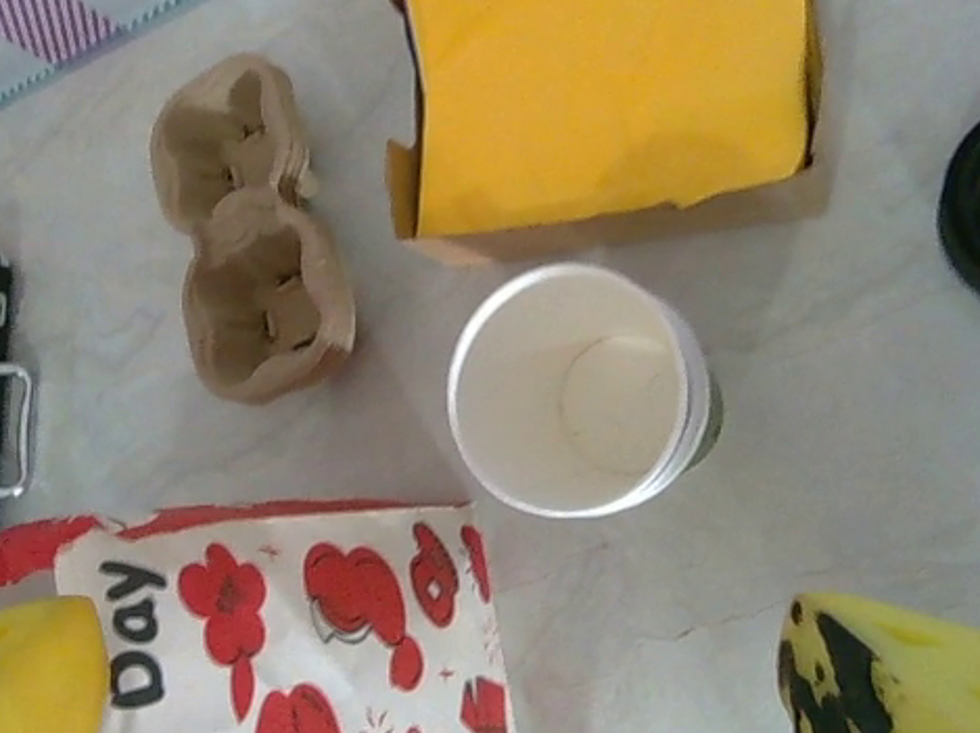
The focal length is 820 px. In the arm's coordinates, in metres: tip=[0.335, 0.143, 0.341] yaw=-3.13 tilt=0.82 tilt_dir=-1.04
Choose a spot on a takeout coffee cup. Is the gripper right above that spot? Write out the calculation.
Takeout coffee cup: at (577, 391)
Where the gripper would land: (776, 542)
Gap right in the picture ≈ -0.070 m
Gap up in the picture ≈ 0.069 m
Picture right, in the arm's axes = (cos(yaw), sin(yaw)) = (cos(-3.13), sin(-3.13)) = (-1.000, -0.012)
Picture up, in the arm's axes = (-sin(yaw), cos(yaw)) = (0.012, -1.000)
Move = gap right · picture right + gap up · picture up = -0.070 · (-1.000, -0.012) + 0.069 · (0.012, -1.000) = (0.071, -0.068) m
Goal = tip + move = (0.335, 0.143) + (0.071, -0.068) = (0.406, 0.075) m
Length of the move = √(0.071² + (-0.068)²) = 0.098 m
Lined up (within 0.02 m)? 0.098 ≥ 0.02, so no
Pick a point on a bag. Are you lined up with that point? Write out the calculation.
Bag: at (312, 658)
Where the gripper would land: (776, 542)
Gap right in the picture ≈ -0.138 m
Gap up in the picture ≈ -0.034 m
Picture right, in the arm's axes = (cos(yaw), sin(yaw)) = (cos(-3.13), sin(-3.13)) = (-1.000, -0.012)
Picture up, in the arm's axes = (-sin(yaw), cos(yaw)) = (0.012, -1.000)
Move = gap right · picture right + gap up · picture up = -0.138 · (-1.000, -0.012) + (-0.034) · (0.012, -1.000) = (0.138, 0.036) m
Goal = tip + move = (0.335, 0.143) + (0.138, 0.036) = (0.473, 0.179) m
Length of the move = √(0.138² + 0.036²) = 0.143 m
Lined up (within 0.02 m)? 0.143 ≥ 0.02, so no
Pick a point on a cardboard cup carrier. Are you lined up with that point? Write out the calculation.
Cardboard cup carrier: at (251, 234)
Where the gripper would land: (776, 542)
Gap right in the picture ≈ -0.263 m
Gap up in the picture ≈ 0.177 m
Picture right, in the arm's axes = (cos(yaw), sin(yaw)) = (cos(-3.13), sin(-3.13)) = (-1.000, -0.012)
Picture up, in the arm's axes = (-sin(yaw), cos(yaw)) = (0.012, -1.000)
Move = gap right · picture right + gap up · picture up = -0.263 · (-1.000, -0.012) + 0.177 · (0.012, -1.000) = (0.265, -0.174) m
Goal = tip + move = (0.335, 0.143) + (0.265, -0.174) = (0.600, -0.031) m
Length of the move = √(0.265² + (-0.174)²) = 0.317 m
Lined up (within 0.02 m)? 0.317 ≥ 0.02, so no
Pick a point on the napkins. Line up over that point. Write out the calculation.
Napkins: at (604, 13)
Where the gripper would land: (776, 542)
Gap right in the picture ≈ -0.049 m
Gap up in the picture ≈ 0.261 m
Picture right, in the arm's axes = (cos(yaw), sin(yaw)) = (cos(-3.13), sin(-3.13)) = (-1.000, -0.012)
Picture up, in the arm's axes = (-sin(yaw), cos(yaw)) = (0.012, -1.000)
Move = gap right · picture right + gap up · picture up = -0.049 · (-1.000, -0.012) + 0.261 · (0.012, -1.000) = (0.052, -0.260) m
Goal = tip + move = (0.335, 0.143) + (0.052, -0.260) = (0.387, -0.117) m
Length of the move = √(0.052² + (-0.260)²) = 0.265 m
Lined up before the move (within 0.02 m)? 0.265 ≥ 0.02, so no
